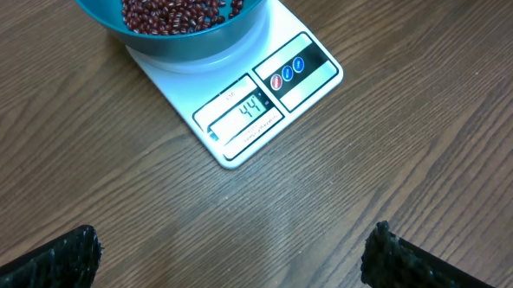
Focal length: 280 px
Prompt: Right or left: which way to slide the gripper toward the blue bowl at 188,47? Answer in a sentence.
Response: To center on the blue bowl at 188,47, the arm must translate left.

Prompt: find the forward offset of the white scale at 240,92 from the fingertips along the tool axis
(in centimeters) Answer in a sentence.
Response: Along the gripper's pointing direction, the white scale at 240,92 lies ahead of the fingertips by 18.5 cm.

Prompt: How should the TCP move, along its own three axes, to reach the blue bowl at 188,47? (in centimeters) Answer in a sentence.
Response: In the end effector's own frame, reaching the blue bowl at 188,47 takes a move of 3.5 cm left, 4.5 cm up and 14.4 cm forward.

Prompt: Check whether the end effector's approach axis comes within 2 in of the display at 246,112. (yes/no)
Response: Yes

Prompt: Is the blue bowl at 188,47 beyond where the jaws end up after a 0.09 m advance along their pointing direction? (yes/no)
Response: Yes

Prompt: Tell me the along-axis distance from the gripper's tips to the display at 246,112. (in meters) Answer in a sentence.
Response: Looking down the gripper's axis, the fingertips are behind the display at 246,112 by 0.175 m.

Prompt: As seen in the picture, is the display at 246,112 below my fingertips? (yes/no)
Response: No.

